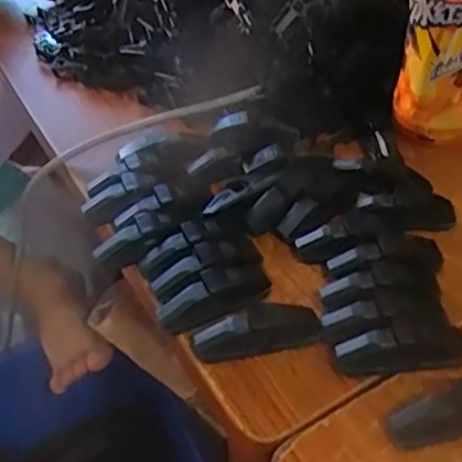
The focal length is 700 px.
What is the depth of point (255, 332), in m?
0.40
